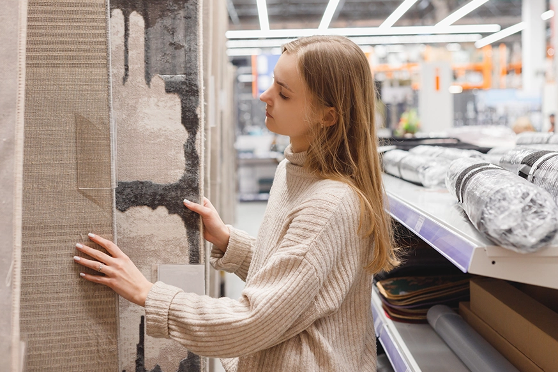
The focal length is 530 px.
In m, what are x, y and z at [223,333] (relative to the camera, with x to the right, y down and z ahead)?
(-0.11, 0.30, 1.08)

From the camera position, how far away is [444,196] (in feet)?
5.00

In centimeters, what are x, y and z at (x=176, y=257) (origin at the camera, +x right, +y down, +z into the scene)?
(-25, 17, 129)

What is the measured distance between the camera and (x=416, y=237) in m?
2.05

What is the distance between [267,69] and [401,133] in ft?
14.1

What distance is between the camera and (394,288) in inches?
76.9

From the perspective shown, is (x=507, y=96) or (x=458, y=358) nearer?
(x=458, y=358)

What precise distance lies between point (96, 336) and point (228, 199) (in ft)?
13.9

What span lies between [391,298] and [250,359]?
797mm

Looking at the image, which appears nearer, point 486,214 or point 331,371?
point 486,214

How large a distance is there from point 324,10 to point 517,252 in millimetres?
16270

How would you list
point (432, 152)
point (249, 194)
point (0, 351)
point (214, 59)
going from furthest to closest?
point (249, 194) → point (214, 59) → point (432, 152) → point (0, 351)

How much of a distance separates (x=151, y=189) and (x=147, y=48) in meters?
0.33

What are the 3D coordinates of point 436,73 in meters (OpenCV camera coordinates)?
(2.22, -1.59, 7.56)

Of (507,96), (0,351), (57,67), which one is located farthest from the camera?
(507,96)

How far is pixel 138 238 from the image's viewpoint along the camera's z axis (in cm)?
128

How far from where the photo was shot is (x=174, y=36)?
1249mm

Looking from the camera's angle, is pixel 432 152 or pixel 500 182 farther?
pixel 432 152

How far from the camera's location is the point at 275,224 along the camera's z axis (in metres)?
1.31

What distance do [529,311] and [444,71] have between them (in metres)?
6.68

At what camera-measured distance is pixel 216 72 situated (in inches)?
107

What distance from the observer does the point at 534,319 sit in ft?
4.43

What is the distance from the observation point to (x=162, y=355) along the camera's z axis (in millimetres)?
1327
